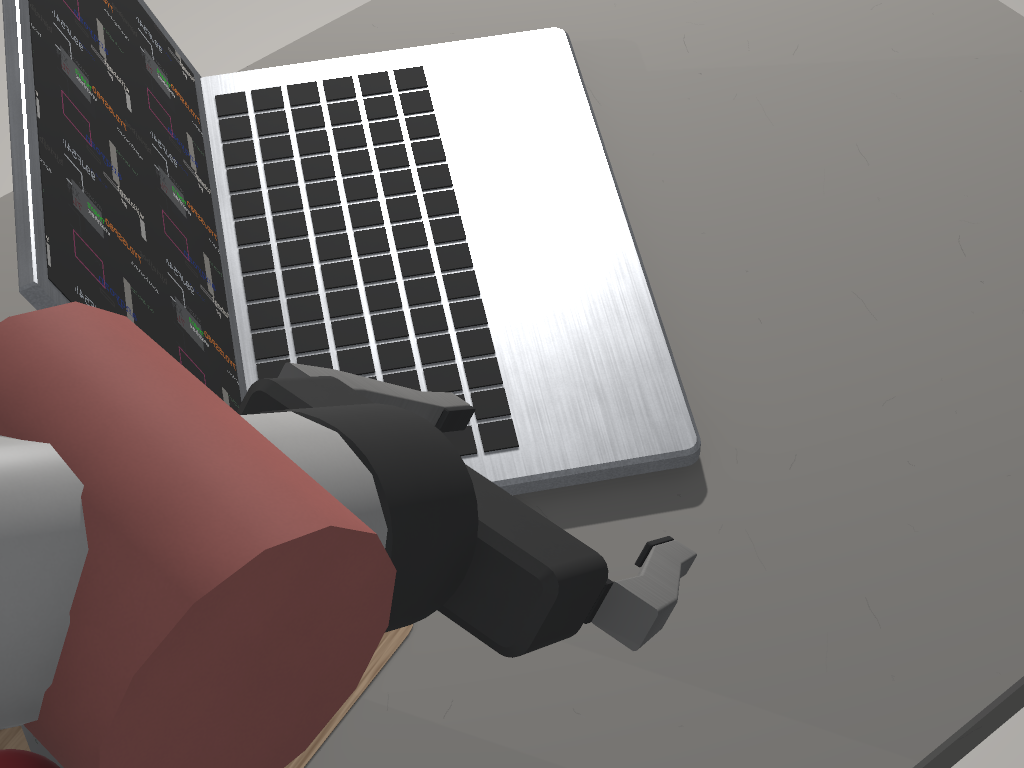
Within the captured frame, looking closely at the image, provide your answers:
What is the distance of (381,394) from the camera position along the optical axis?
2.321ft

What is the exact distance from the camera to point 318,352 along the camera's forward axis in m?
0.98

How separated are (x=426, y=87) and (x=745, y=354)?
0.24m

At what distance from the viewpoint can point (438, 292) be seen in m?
1.00

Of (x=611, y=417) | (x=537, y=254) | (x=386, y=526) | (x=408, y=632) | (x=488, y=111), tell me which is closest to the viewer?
(x=386, y=526)

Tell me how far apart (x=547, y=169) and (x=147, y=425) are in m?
0.61

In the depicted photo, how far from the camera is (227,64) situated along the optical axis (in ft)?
8.25

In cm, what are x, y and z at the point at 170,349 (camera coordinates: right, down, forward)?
(-14.6, -1.5, 88.8)

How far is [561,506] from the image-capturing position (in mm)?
936

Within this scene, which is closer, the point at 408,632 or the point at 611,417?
the point at 408,632

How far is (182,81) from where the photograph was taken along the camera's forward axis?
107.0 cm

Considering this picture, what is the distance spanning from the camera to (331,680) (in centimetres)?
49.2

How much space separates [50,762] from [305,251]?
311mm

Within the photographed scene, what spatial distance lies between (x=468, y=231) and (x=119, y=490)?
593 millimetres

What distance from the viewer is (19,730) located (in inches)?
34.06

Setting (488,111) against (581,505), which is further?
(488,111)

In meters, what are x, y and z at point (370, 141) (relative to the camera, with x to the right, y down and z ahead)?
(-0.073, -0.125, 1.073)

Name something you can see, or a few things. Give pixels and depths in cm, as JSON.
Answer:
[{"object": "laptop", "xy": [352, 229], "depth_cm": 103.2}]
